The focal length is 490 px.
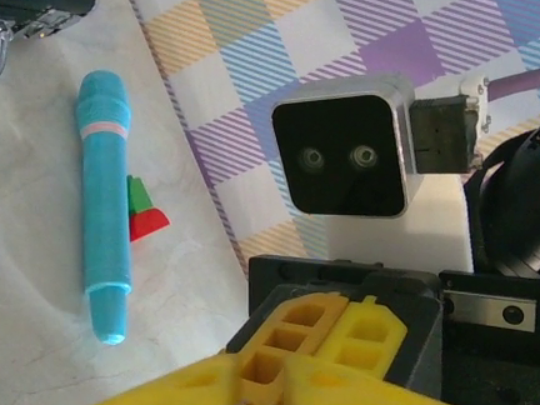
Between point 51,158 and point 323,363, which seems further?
point 51,158

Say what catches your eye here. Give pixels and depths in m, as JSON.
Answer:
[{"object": "teal marker", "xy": [105, 219], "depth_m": 0.360}]

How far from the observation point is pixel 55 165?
37.1 centimetres

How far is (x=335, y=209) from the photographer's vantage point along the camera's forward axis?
166 mm

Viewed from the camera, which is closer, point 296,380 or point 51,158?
point 296,380

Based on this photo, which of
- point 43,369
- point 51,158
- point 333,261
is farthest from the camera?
point 51,158

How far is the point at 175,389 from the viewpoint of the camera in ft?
0.24

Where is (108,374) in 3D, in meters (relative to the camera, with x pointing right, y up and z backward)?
(-0.112, -0.118, -0.336)

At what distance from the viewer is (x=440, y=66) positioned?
63.8 cm

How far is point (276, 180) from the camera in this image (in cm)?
70.0

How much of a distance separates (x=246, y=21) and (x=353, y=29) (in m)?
0.15

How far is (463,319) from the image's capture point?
0.513 feet

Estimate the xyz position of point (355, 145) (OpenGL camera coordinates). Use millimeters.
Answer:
(26, 18, -152)

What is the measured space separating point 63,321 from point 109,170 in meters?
0.12

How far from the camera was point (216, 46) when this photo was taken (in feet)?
2.31

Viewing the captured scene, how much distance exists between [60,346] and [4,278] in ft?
0.18

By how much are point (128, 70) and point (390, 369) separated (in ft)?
1.73

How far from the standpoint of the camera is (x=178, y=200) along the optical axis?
55.4 centimetres
